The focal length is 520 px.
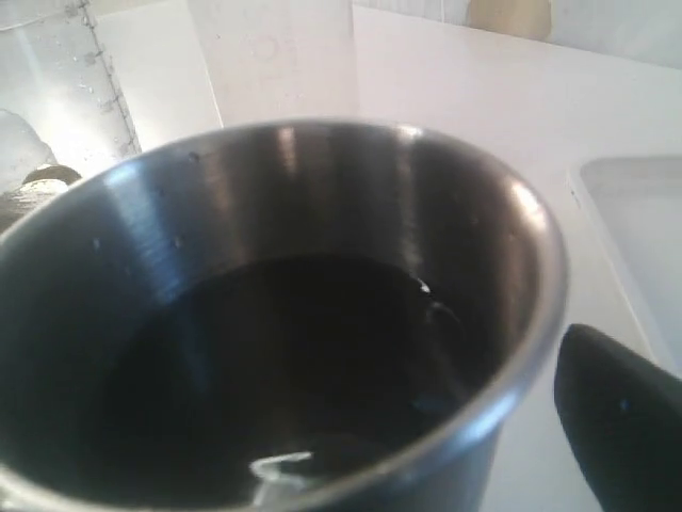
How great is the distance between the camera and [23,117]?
23.0 centimetres

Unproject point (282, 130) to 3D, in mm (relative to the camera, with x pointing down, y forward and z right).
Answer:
(-26, 131, -14)

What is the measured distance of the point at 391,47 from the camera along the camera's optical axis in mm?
597

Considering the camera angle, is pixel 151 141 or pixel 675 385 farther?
pixel 151 141

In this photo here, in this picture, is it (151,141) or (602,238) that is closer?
(602,238)

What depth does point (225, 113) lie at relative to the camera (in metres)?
0.33

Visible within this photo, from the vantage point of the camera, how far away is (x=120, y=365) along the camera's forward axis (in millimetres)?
115

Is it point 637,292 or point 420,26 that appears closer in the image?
point 637,292

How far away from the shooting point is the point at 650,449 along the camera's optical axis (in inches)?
3.48

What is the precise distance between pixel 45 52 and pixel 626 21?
46.2cm

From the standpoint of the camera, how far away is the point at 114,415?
113mm

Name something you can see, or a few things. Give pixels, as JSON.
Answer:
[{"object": "tumbler", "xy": [268, 319]}]

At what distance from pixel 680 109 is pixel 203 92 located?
424 millimetres

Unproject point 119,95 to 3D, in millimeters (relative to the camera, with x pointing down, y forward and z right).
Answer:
(-65, 251, -104)

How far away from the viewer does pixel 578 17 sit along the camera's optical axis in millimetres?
503

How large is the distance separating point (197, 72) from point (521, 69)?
35.7 centimetres

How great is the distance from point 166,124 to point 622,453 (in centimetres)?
45.4

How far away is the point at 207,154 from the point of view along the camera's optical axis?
0.13 m
